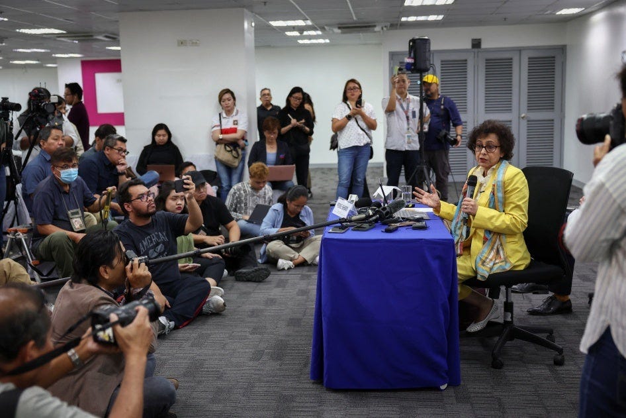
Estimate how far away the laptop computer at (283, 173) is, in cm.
702.3
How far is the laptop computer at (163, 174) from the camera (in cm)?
705.1
